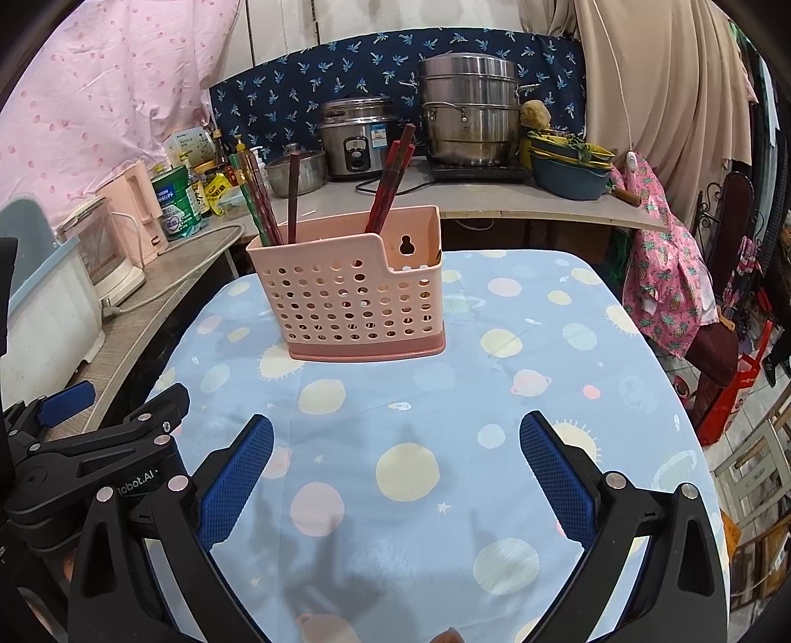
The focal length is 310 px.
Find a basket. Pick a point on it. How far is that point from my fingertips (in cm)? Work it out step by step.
Where the fingertips would meet: pixel (400, 417), depth ≈ 12.9 cm
Basket: pixel (350, 296), depth ≈ 28.6 cm
Forward = object depth - fingertip depth = 28.6 - 12.9 = 15.7 cm
Right of the fingertips ≈ -4.6 cm
Down from the fingertips ≈ -7.1 cm
Total distance = sqrt(forward^2 + right^2 + down^2) = sqrt(15.7^2 + (-4.6)^2 + (-7.1)^2) = 17.8 cm
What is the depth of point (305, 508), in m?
0.217
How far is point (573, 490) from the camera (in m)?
0.067
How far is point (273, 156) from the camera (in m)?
1.046
